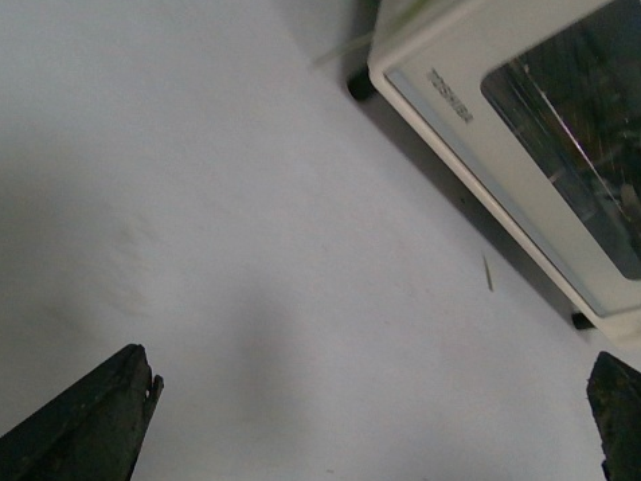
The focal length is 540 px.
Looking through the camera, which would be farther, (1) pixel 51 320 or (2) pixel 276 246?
(2) pixel 276 246

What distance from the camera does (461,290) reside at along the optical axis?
348mm

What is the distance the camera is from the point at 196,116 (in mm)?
225

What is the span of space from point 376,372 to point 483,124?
0.503 feet

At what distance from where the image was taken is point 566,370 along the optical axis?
43.7 centimetres

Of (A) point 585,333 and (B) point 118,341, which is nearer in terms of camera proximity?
(B) point 118,341

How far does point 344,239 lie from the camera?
0.271 metres

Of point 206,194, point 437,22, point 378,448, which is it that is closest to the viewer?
point 206,194

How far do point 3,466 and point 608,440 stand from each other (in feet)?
0.310

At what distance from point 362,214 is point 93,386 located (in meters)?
0.221

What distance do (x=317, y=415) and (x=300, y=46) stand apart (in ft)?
0.664

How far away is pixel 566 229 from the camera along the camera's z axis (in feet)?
1.190

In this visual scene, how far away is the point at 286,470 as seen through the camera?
0.639 feet

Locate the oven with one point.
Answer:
[557,114]

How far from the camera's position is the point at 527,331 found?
0.406m

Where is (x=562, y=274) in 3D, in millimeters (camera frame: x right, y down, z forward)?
(178, 26, 395)

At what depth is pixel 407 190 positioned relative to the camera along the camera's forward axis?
34.1 cm

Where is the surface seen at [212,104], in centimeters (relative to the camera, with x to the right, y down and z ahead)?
(-4.7, -5.9, 23.5)
